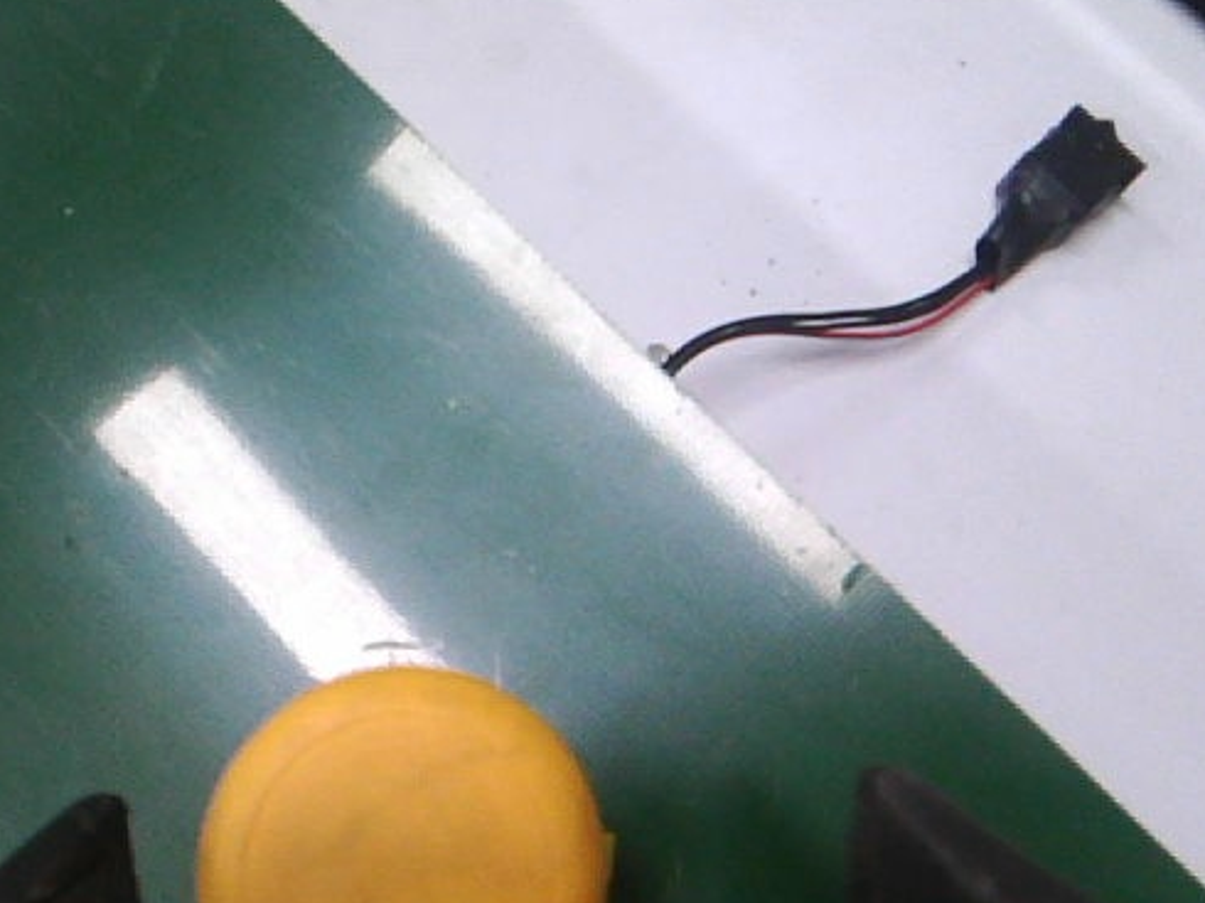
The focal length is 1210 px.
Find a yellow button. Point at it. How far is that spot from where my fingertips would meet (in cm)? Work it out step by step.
Where the fingertips would meet: at (512, 877), depth ≈ 11.7 cm
Yellow button: at (404, 845), depth ≈ 11.4 cm
Forward = object depth − fingertip depth = 11.4 − 11.7 = -0.3 cm
Right of the fingertips ≈ -1.0 cm
Down from the fingertips ≈ -0.4 cm
Distance = √(forward² + right² + down²) = √((-0.3)² + (-1.0)² + (-0.4)²) = 1.1 cm
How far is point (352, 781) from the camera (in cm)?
11.6
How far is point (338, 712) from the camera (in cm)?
12.0
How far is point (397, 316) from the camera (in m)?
0.202
